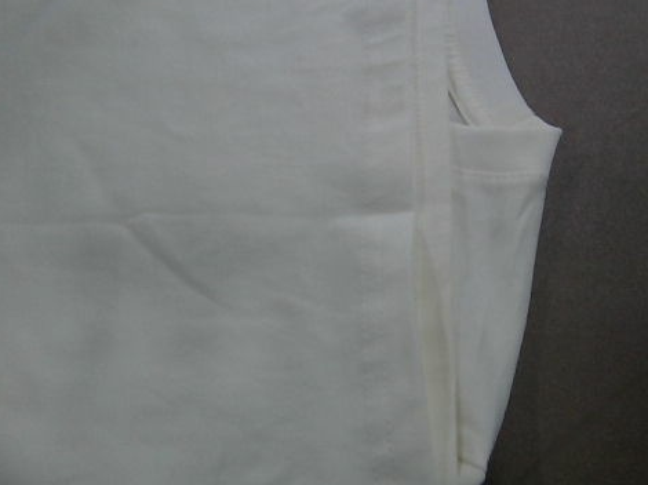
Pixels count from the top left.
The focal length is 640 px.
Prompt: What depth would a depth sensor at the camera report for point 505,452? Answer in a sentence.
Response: Looking through the camera, point 505,452 is about 211 mm away.

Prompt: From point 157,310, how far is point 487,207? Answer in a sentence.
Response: The Euclidean distance from point 157,310 to point 487,207 measures 129 mm.

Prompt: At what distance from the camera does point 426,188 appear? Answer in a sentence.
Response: In this image, the depth of point 426,188 is roughly 249 mm.

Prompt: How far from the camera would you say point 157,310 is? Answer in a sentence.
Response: Seen from the camera, point 157,310 lies at a depth of 236 mm.

